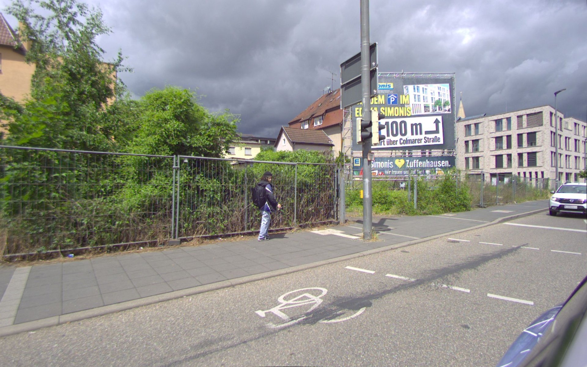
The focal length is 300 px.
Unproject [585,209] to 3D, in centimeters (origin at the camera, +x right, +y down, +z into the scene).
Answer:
(1296, 123, 1327)

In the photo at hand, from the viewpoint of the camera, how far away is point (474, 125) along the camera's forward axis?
6220 centimetres

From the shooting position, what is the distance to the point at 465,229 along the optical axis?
9.30 metres

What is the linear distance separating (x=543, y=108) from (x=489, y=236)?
5914 cm

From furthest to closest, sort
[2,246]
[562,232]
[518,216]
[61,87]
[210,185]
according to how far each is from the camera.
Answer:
[518,216]
[562,232]
[210,185]
[61,87]
[2,246]

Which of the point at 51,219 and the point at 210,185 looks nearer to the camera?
the point at 51,219

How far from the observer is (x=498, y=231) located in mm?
9095

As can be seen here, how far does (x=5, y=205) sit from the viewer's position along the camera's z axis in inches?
209

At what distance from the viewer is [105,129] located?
7980mm

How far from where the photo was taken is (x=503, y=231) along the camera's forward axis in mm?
9259

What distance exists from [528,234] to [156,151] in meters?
10.4

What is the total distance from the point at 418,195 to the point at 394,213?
1490mm

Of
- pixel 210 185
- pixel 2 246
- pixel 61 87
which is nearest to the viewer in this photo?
pixel 2 246

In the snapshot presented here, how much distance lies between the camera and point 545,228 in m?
9.81

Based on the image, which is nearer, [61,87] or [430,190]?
[61,87]

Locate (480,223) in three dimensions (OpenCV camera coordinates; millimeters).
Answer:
(6614, 1435, 10496)

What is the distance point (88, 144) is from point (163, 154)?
244 cm

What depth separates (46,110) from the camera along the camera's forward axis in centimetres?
596

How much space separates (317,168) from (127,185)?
541cm

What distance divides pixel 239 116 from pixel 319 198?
355 centimetres

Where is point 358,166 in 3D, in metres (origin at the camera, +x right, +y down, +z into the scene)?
(3.93, -0.75, 17.27)

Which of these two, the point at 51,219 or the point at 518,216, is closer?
the point at 51,219

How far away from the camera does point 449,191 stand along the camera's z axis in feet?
47.8
